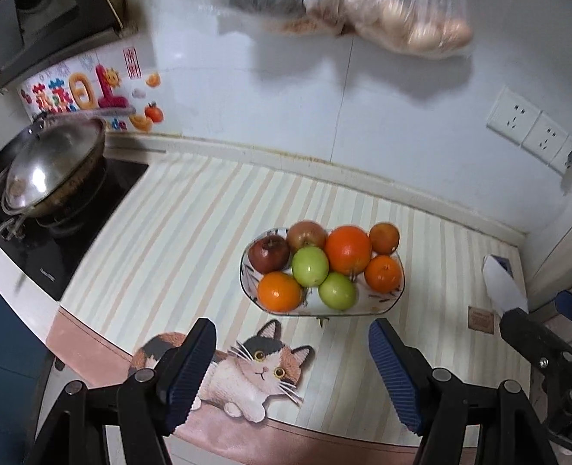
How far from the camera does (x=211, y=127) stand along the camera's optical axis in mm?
554

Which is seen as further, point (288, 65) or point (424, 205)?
point (424, 205)

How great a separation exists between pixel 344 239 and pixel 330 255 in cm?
3.3

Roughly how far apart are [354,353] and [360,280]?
0.404 ft

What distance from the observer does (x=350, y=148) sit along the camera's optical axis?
0.500 meters

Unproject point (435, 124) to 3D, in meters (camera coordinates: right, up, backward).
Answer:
(0.263, 0.197, -0.390)

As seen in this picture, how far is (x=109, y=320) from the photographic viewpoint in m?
0.372

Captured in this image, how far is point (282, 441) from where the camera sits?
0.284m

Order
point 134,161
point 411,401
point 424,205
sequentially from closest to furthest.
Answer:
point 411,401 → point 424,205 → point 134,161

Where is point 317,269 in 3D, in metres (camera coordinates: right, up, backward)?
(0.044, -0.051, -0.365)

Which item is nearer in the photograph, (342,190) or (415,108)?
(415,108)

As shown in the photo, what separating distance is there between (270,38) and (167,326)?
50.2cm

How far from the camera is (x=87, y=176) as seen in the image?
0.438m

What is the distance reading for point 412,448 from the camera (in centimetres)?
26.7

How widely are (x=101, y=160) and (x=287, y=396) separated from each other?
608 mm

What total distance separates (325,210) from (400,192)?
0.564 feet

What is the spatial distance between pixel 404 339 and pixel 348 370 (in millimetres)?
109

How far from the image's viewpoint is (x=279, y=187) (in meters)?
0.558

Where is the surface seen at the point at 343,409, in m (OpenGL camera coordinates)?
(0.082, -0.254, -0.314)

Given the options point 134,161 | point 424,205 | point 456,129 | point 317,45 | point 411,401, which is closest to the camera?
point 411,401

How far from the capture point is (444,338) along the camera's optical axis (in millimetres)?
375

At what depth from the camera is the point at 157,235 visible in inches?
18.81

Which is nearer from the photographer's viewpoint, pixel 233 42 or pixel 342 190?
pixel 233 42
